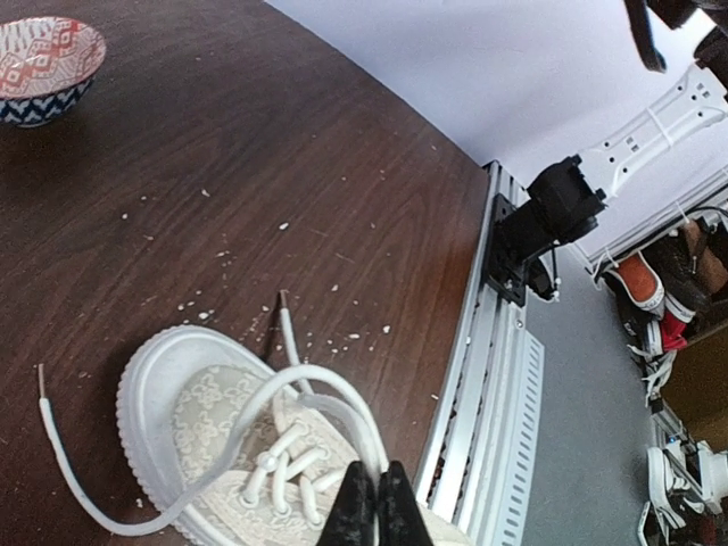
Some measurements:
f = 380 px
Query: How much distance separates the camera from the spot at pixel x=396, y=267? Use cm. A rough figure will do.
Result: 35 centimetres
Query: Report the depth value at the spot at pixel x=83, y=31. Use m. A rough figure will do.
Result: 0.20 metres
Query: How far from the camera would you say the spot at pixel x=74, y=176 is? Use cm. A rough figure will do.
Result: 21 centimetres
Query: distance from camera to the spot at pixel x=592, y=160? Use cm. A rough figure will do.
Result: 36 centimetres
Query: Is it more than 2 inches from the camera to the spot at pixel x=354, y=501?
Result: Yes
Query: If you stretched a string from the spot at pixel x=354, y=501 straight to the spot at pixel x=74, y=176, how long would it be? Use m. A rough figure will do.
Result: 0.28 metres
